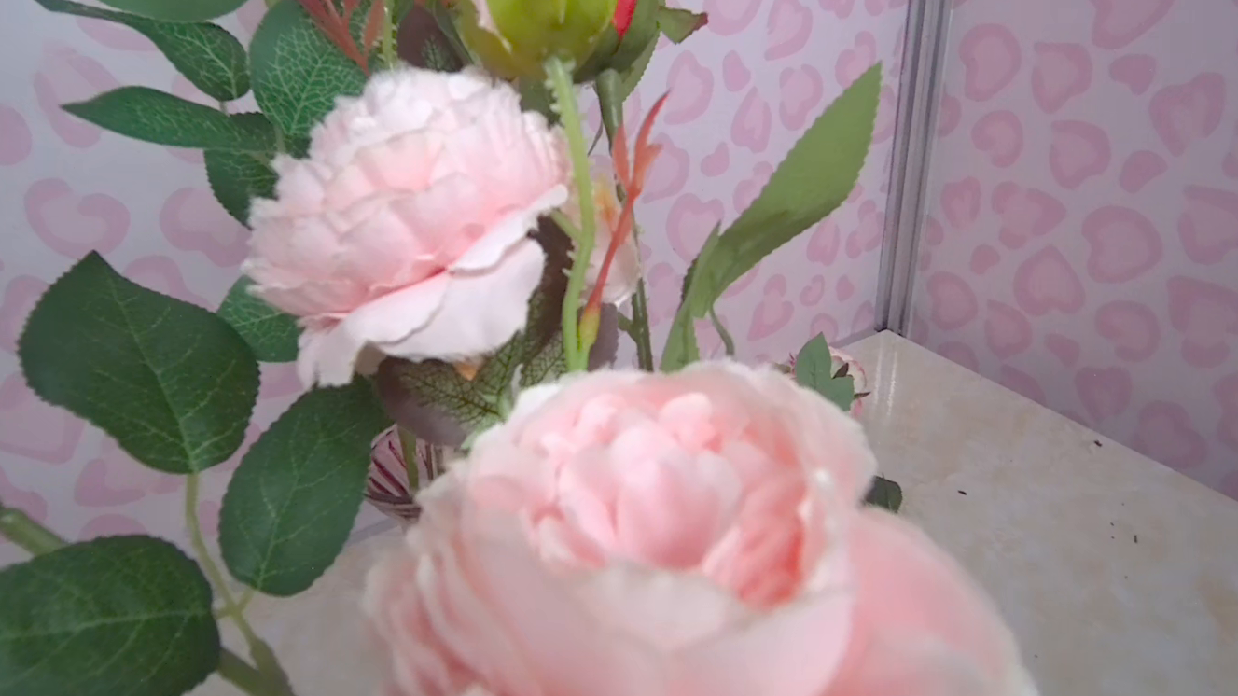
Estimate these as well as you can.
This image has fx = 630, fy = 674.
**Question:** Is the measured width of the pink bloom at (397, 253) below 40 millimetres? True or false?
**Answer:** False

**Question:** Should the pink bloom be moved right or left so that it lands in the horizontal middle of the photo?
**Answer:** right

